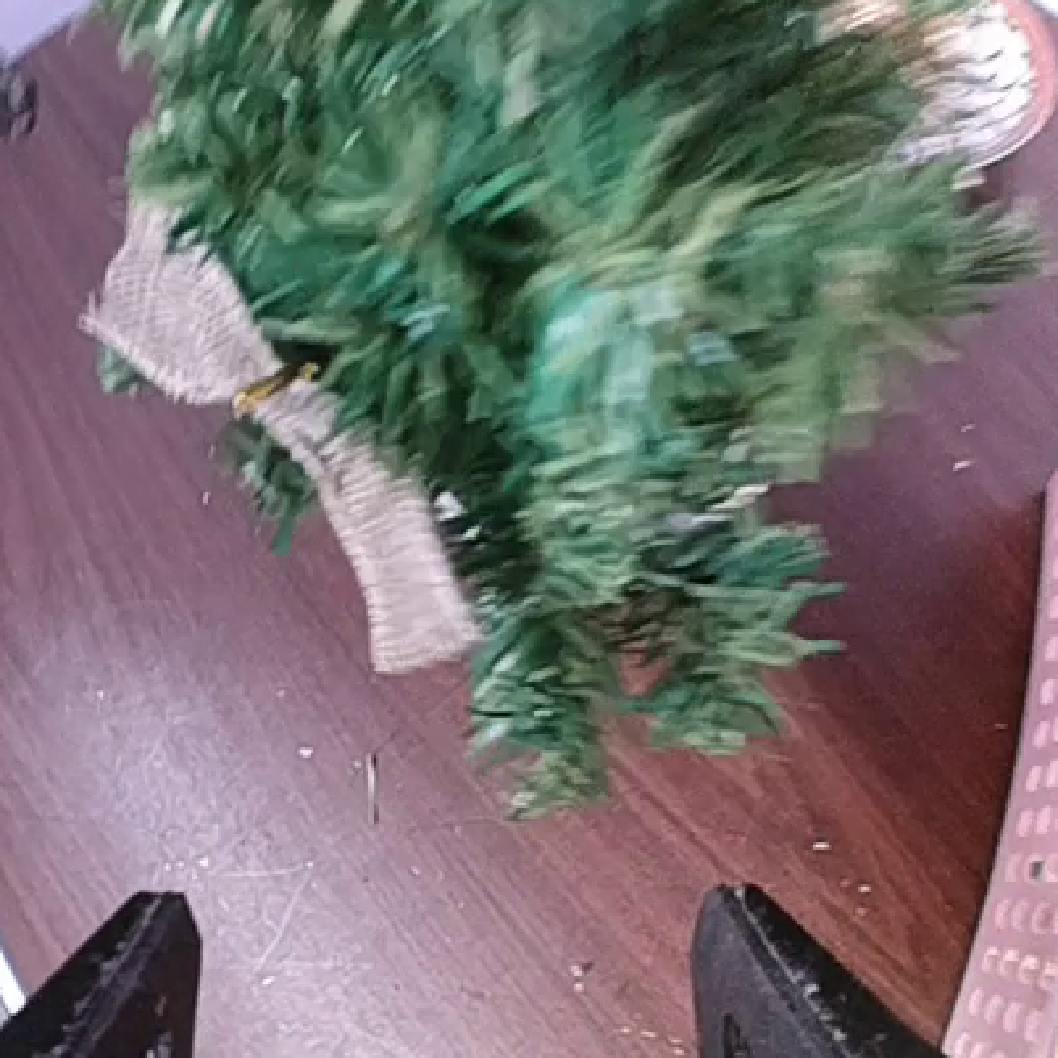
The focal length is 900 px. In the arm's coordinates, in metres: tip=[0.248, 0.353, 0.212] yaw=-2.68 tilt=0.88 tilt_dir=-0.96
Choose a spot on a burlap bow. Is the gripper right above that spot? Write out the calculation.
Burlap bow: at (203, 359)
Going straight down, the gripper lands at: (559, 895)
Offset right in the picture ≈ -0.041 m
Offset up in the picture ≈ 0.090 m
Picture right, in the arm's axes = (cos(yaw), sin(yaw)) = (cos(-2.68), sin(-2.68)) = (-0.895, -0.445)
Picture up, in the arm's axes = (-sin(yaw), cos(yaw)) = (0.445, -0.895)
Move = offset right × picture right + offset up × picture up = -0.041 × (-0.895, -0.445) + 0.090 × (0.445, -0.895) = (0.077, -0.062) m
Goal = tip + move = (0.248, 0.353) + (0.077, -0.062) = (0.325, 0.291) m
Distance to move = √(0.077² + (-0.062)²) = 0.099 m
Lined up (within 0.02 m)? 0.099 ≥ 0.02, so no
